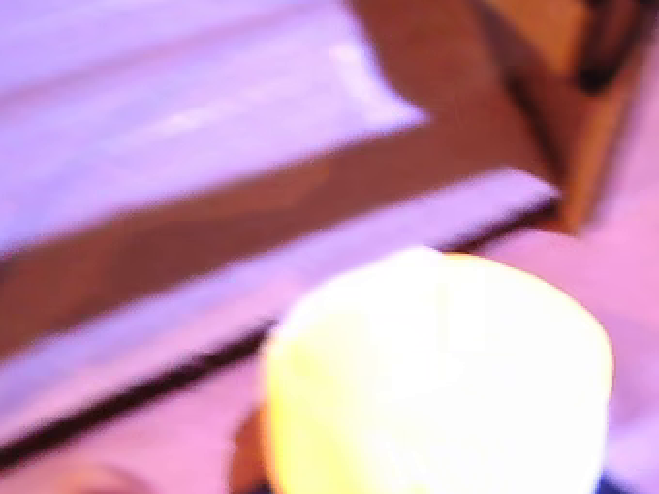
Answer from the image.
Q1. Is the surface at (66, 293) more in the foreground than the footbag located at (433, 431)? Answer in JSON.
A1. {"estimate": false}

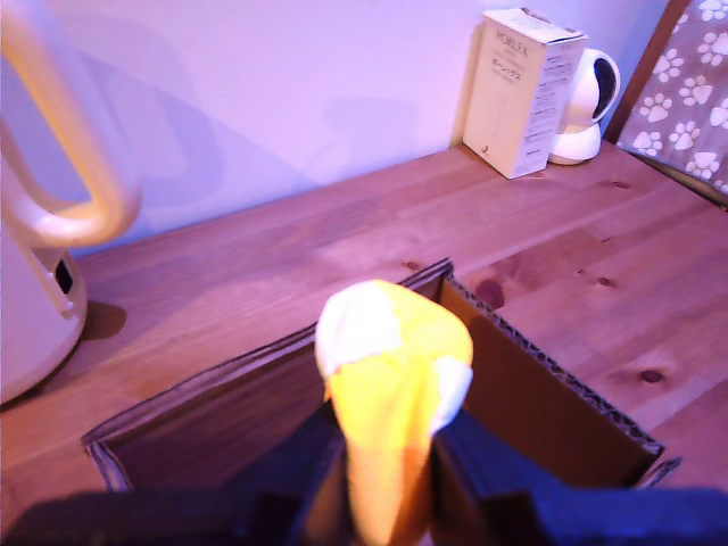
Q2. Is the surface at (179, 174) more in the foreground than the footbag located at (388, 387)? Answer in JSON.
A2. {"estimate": false}

